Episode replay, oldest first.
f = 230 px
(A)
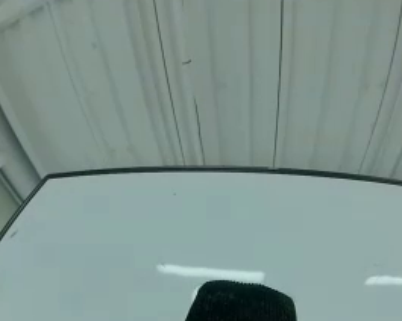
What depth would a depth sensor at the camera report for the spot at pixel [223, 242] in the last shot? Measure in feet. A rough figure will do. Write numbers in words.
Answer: One foot
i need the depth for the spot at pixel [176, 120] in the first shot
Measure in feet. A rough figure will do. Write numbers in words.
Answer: Five feet
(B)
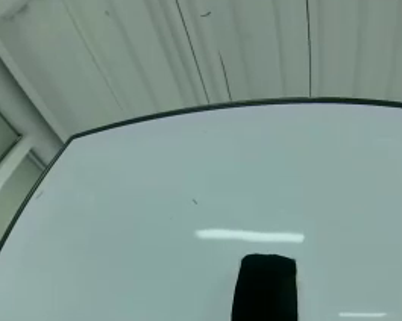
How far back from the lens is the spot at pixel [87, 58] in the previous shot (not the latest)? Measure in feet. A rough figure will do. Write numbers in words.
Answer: Five feet
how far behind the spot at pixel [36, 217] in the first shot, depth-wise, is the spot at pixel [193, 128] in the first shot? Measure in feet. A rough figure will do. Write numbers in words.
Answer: Four feet
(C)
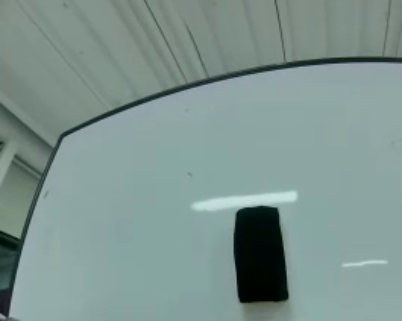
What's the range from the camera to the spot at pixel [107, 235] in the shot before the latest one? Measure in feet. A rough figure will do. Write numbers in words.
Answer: One foot
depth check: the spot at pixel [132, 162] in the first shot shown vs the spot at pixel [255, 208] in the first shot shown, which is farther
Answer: The spot at pixel [132, 162] in the first shot shown
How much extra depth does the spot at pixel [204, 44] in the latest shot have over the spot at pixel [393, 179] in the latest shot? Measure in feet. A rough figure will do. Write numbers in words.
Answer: Four feet
